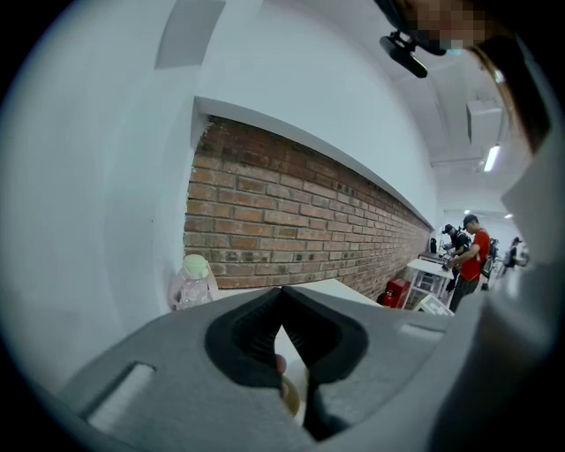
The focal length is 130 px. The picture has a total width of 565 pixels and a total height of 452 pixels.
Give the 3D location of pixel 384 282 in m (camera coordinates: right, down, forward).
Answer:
(1.150, 0.655, 1.210)

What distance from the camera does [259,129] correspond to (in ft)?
1.62

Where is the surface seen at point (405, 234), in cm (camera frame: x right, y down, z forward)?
(162.0, 13.8, 137.4)

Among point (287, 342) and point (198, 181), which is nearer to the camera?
point (287, 342)

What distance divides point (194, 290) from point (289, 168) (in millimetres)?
580

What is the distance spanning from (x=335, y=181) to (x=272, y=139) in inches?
15.91

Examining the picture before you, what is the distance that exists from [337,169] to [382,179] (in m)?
0.31

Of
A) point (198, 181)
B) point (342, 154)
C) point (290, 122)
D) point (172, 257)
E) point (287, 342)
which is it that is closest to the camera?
point (287, 342)

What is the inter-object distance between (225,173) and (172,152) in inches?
8.42

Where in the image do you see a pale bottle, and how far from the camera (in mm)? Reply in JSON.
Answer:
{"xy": [195, 280], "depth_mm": 313}

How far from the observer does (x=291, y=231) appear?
613 millimetres

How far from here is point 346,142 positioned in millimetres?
513

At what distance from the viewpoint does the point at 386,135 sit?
0.70 m

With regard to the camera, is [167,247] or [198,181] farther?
[198,181]

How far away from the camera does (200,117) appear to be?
1.175 feet

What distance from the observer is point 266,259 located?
57.1cm

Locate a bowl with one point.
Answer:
(290, 396)

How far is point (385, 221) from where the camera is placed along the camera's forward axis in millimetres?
1031

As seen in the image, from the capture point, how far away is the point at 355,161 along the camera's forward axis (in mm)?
579
